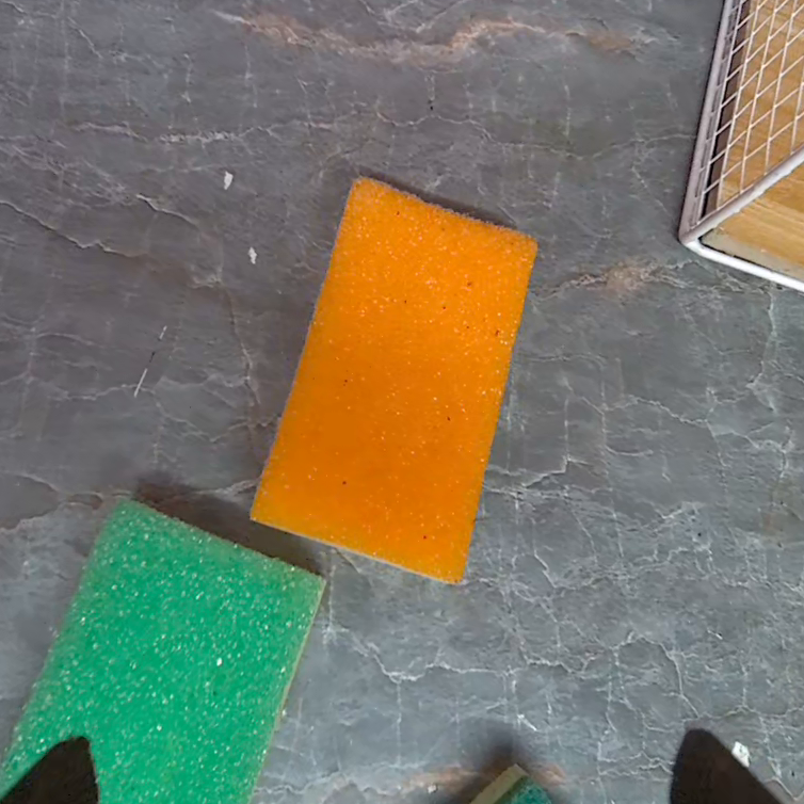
(1) Any idea how wide the orange sponge at 372,479 is?
A: 68 mm B: 148 mm
Solution: A
(2) Straight-line distance, the green sponge at 173,660 to the orange sponge at 372,479?
A: 205 mm B: 47 mm C: 125 mm D: 77 mm
Solution: D
(3) Give the depth of the green sponge at 173,660 relative to the camera.
A: 106 mm B: 54 mm C: 210 mm
Solution: C
